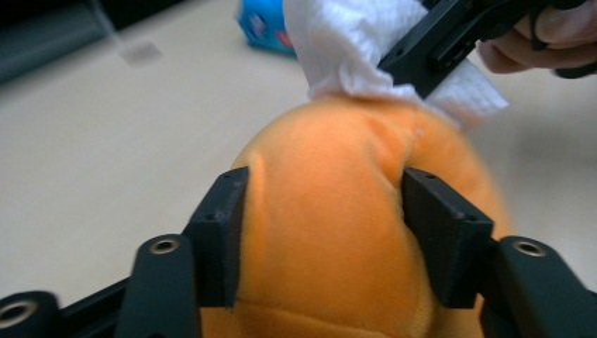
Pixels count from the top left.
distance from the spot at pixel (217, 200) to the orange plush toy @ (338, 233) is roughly 3.3 cm
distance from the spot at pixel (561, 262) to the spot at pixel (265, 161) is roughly 7.5 cm
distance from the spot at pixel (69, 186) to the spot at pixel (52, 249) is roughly 6.3 cm
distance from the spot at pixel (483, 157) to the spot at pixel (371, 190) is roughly 17.9 cm
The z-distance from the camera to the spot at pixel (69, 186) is 24.9 cm.
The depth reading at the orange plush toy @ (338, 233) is 8.3 cm.
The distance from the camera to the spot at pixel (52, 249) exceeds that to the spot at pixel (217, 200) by 12.7 cm.
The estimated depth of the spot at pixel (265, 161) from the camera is 9.6 cm.
